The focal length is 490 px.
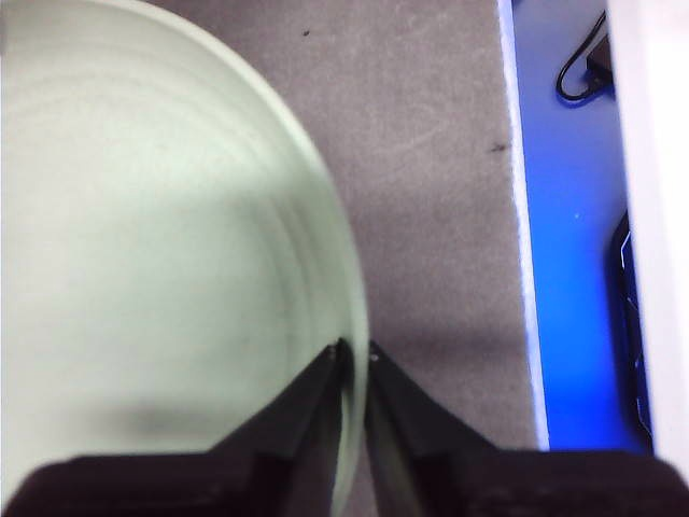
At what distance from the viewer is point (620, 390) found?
33.87 inches

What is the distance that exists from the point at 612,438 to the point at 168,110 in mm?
937

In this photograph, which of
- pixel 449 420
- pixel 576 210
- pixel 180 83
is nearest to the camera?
pixel 449 420

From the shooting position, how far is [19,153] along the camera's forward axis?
6.73 inches

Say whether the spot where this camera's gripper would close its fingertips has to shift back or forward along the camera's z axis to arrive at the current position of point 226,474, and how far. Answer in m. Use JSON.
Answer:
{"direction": "back", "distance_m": 0.078}

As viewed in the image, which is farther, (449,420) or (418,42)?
(418,42)

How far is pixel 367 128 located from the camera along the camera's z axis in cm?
31.2

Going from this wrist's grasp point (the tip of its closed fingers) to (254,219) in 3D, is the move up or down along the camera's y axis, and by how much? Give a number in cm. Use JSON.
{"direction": "up", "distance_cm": 4.1}

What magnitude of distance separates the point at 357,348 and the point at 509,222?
161mm

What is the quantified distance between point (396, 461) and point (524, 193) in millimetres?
215

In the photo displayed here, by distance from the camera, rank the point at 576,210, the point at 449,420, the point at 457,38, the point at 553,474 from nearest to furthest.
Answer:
the point at 553,474 → the point at 449,420 → the point at 457,38 → the point at 576,210

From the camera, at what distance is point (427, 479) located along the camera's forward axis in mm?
72

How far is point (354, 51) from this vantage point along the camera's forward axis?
0.321 metres

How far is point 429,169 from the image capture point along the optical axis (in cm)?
29.2

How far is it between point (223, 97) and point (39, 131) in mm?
65

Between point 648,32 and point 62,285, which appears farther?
point 648,32

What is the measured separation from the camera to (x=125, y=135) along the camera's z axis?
170 millimetres

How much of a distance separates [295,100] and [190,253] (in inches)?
7.89

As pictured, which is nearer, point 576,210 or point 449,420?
point 449,420

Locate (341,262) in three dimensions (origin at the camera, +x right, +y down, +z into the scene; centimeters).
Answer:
(-0.4, 0.1, 17.9)

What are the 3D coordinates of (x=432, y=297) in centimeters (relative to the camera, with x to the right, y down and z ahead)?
(4.6, 2.3, 28.4)

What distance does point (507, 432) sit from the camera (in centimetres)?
25.9

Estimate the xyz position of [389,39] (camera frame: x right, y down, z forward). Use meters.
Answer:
(0.023, -0.139, 0.310)

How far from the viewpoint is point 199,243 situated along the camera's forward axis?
17.1 cm

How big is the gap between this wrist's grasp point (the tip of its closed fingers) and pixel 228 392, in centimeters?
6.1

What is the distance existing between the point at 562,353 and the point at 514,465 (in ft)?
3.033

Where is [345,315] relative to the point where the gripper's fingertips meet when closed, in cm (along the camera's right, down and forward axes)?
(-0.2, -0.9, 2.7)
